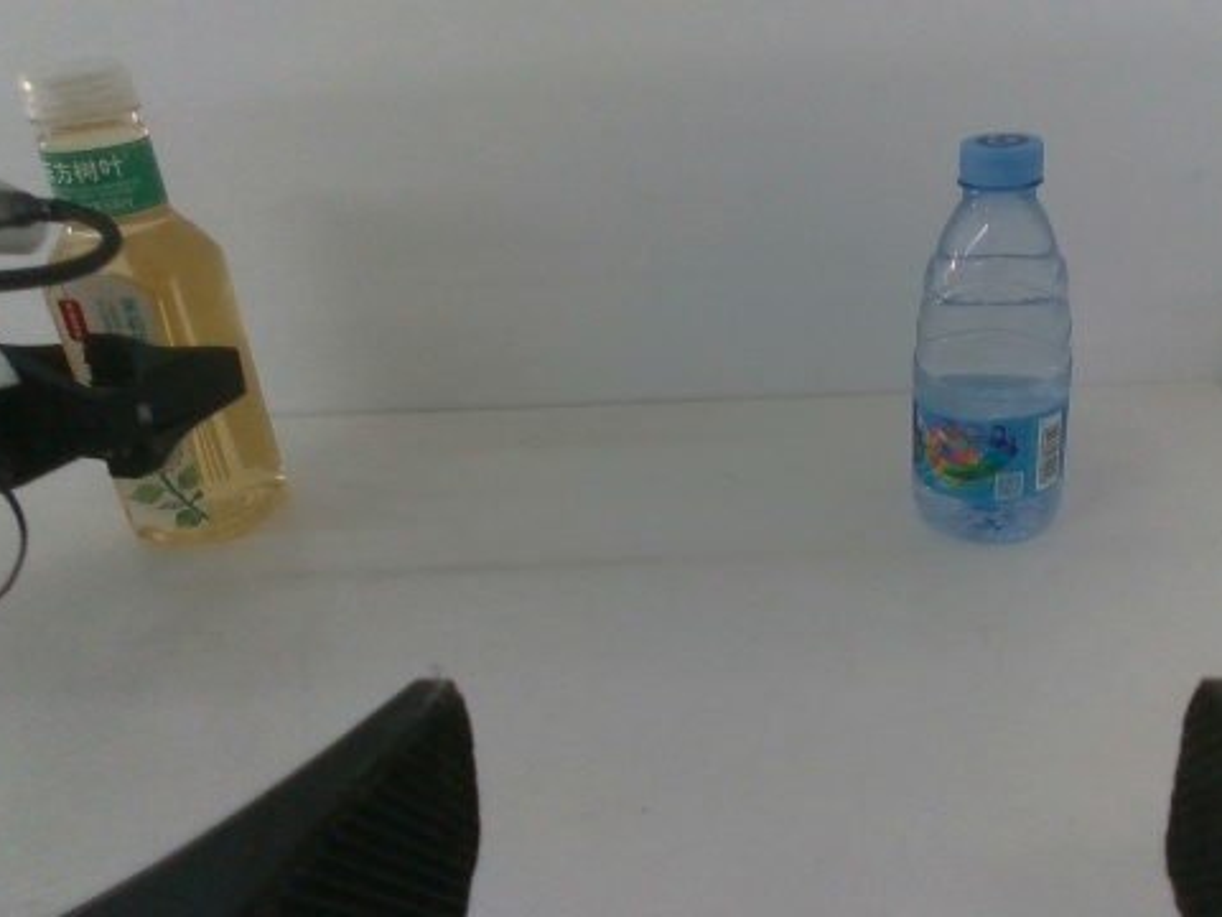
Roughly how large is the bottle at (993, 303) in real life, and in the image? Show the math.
Physical size ≈ 16.9 cm
Opposite edges: (988, 541), (998, 133)
Size in the image = sqrt((998 - 988)^2 + (541 - 133)^2) = 408 px
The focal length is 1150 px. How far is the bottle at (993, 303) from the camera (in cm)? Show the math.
Depth = focal length * physical size / size in the image = 1150 * 16.9 / 408 = 47.6 cm
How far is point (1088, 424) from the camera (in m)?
0.608
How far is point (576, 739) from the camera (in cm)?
39.9
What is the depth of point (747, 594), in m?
0.477
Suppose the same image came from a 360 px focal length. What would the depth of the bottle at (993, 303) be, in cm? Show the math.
Depth = focal length * physical size / size in the image = 360 * 16.9 / 408 = 14.9 cm
